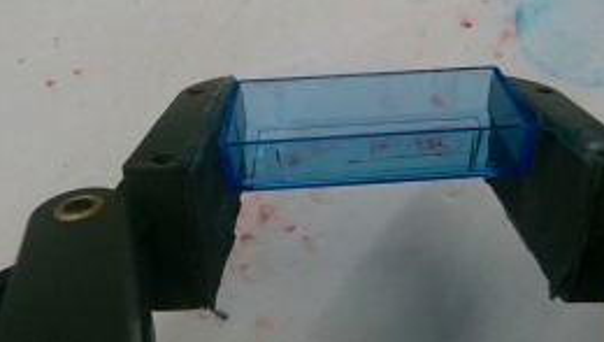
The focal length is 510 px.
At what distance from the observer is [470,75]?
10.4cm

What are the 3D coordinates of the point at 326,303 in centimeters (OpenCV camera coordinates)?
(0.7, 3.4, 13.0)

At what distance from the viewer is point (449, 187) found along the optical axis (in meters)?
0.132

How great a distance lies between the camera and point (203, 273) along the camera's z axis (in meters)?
0.082

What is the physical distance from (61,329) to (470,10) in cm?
14.2

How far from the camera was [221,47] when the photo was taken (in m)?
0.180

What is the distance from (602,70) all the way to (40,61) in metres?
0.203

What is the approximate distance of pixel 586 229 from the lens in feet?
0.244

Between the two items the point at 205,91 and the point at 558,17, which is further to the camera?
the point at 558,17

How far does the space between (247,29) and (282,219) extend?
7.6 cm

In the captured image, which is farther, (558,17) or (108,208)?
(558,17)

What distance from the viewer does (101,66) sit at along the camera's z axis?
0.641ft

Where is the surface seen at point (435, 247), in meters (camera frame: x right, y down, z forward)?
(0.034, 0.019, 0.127)

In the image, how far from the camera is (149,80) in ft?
0.604

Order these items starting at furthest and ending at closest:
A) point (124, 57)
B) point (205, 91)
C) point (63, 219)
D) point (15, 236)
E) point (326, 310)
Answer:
point (124, 57) > point (15, 236) > point (326, 310) > point (205, 91) > point (63, 219)

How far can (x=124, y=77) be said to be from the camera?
0.619 ft

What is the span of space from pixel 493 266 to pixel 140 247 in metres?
0.084

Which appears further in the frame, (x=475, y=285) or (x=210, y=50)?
(x=210, y=50)

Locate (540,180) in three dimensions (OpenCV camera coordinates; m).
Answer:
(0.042, 0.002, 0.085)

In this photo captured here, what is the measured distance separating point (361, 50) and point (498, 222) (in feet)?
0.231

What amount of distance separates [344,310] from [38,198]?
11.2 centimetres

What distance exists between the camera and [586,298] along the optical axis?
0.080 meters

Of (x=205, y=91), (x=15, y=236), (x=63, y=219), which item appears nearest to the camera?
(x=63, y=219)
